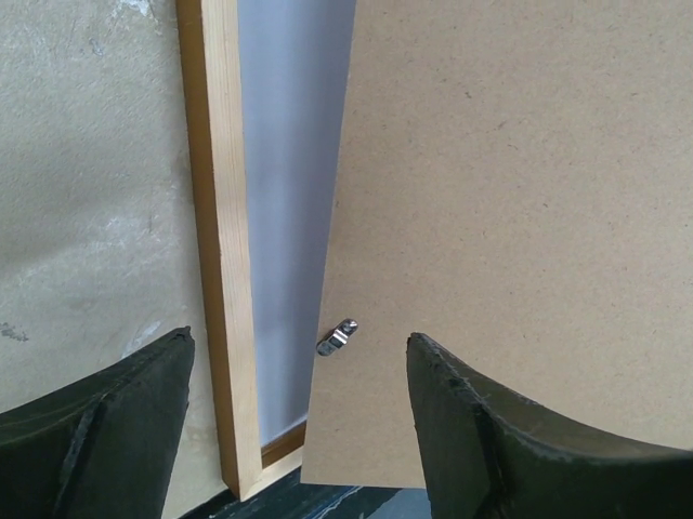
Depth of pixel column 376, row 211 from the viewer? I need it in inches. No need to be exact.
7
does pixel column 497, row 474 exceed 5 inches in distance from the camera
No.
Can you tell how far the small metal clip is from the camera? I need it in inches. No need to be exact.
8
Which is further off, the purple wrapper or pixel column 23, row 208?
No purple wrapper in this image.
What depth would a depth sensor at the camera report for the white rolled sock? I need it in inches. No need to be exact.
No white rolled sock visible.
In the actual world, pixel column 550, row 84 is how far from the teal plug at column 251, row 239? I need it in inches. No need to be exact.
Not in the image.
